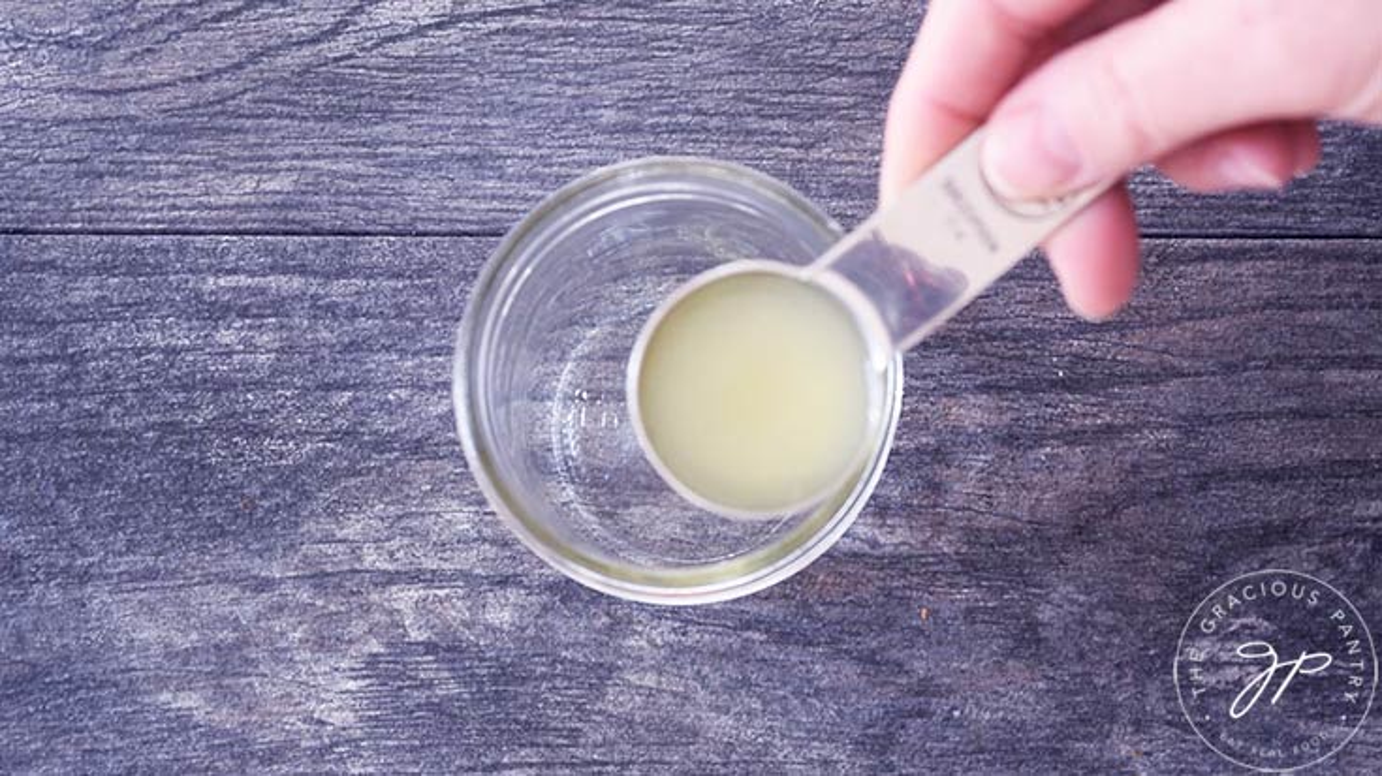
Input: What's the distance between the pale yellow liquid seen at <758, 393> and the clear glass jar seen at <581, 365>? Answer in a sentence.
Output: The distance separating the pale yellow liquid seen at <758, 393> and the clear glass jar seen at <581, 365> is roughly 5.3 centimetres.
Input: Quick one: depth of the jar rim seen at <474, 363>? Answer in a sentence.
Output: Looking through the camera, the jar rim seen at <474, 363> is about 43.2 centimetres away.
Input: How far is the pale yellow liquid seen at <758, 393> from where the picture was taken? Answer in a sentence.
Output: The z-distance from the camera to the pale yellow liquid seen at <758, 393> is 41.5 centimetres.
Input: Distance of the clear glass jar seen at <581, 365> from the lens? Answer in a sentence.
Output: From where the picture was taken, the clear glass jar seen at <581, 365> is about 45.6 centimetres away.
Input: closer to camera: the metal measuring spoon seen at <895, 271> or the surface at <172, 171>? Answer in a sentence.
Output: In the comparison between the metal measuring spoon seen at <895, 271> and the surface at <172, 171>, the closer to the camera is the metal measuring spoon seen at <895, 271>.
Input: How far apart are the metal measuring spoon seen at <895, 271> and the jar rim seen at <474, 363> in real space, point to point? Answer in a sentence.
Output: The straight-line distance between the metal measuring spoon seen at <895, 271> and the jar rim seen at <474, 363> is 8.6 centimetres.
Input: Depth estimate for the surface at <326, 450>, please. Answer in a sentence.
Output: The surface at <326, 450> has a depth from the camera of 46.3 centimetres.
